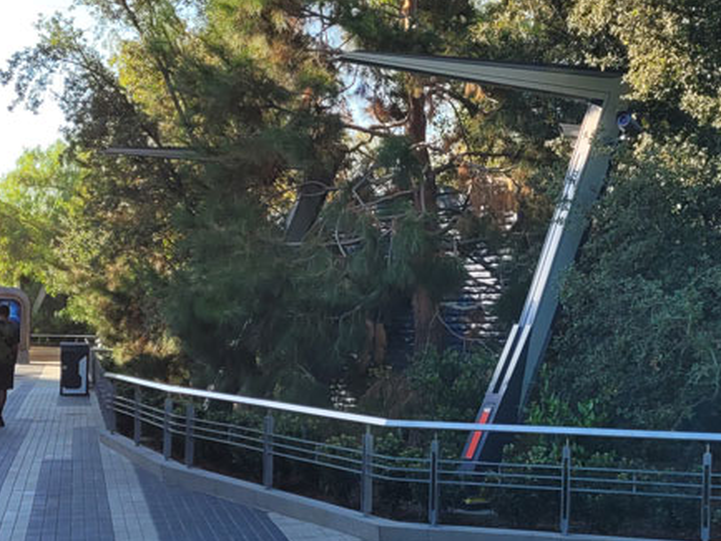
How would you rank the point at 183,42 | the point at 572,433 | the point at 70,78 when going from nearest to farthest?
the point at 572,433 → the point at 183,42 → the point at 70,78

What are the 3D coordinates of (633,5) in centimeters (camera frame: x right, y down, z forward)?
(248, -241, 1029)

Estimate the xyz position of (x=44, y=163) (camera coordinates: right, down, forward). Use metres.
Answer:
(-12.98, -4.38, 50.09)

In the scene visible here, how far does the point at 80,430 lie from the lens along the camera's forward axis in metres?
17.7

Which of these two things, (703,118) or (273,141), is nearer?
(703,118)

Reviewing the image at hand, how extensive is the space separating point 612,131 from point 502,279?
303cm

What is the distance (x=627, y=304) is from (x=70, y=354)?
16408mm

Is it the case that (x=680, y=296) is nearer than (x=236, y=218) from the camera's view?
Yes

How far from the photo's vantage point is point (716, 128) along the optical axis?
996 centimetres

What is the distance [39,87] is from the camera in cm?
2150

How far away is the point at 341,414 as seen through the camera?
9.50 m

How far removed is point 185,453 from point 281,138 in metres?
4.40

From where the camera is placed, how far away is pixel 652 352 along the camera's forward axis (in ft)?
30.1

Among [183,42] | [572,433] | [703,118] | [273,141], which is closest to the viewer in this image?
[572,433]

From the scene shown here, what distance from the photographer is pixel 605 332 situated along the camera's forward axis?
1012cm

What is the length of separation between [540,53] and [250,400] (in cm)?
519

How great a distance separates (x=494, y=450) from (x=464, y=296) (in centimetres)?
365

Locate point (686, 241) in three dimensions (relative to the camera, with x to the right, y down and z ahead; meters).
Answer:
(2.90, -0.27, 9.91)

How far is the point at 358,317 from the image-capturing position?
48.0 feet

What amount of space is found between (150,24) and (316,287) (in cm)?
750

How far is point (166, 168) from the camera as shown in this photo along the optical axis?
20.5m

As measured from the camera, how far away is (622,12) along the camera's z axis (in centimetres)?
1046

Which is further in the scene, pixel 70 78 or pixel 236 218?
pixel 70 78
